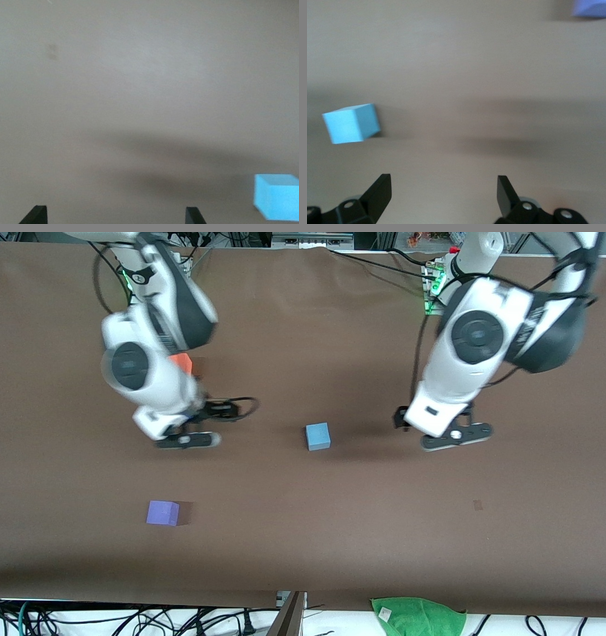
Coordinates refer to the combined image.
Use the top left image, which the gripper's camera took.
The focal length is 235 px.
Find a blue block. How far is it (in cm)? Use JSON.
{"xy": [281, 198], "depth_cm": 38.6}
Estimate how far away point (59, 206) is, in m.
0.494
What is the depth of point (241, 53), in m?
0.403
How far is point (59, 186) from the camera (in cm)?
48.7
